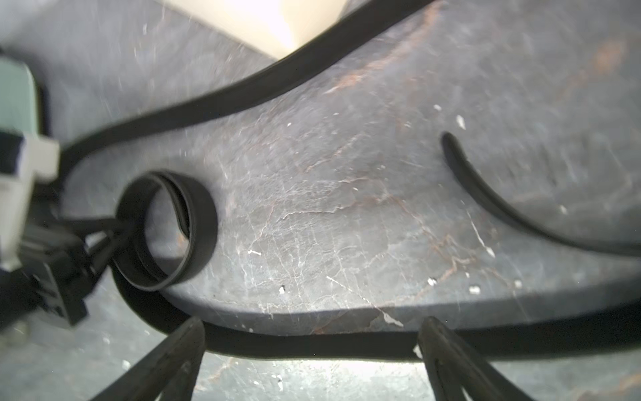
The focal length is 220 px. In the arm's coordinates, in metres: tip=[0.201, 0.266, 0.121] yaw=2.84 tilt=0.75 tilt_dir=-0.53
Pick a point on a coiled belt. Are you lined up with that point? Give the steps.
Coiled belt: pixel (201, 222)
Going straight down, the gripper lands at: (414, 235)
Gap right in the image ≈ -0.154 m
Gap up in the image ≈ -0.004 m
Image right, in the arm's axes = (cos(yaw), sin(yaw)) = (cos(2.84), sin(2.84)) = (-0.955, 0.297)
Image up, in the arm's axes = (-sin(yaw), cos(yaw)) = (-0.297, -0.955)
Move = gap right · image right + gap up · image up = -0.154 · (-0.955, 0.297) + (-0.004) · (-0.297, -0.955) = (0.148, -0.042) m
Target = tip + move = (0.201, 0.266) + (0.148, -0.042) = (0.349, 0.224) m
Length of the move = √(0.148² + (-0.042)²) = 0.154 m
Lined up (within 0.02 m)? 0.154 ≥ 0.02, so no
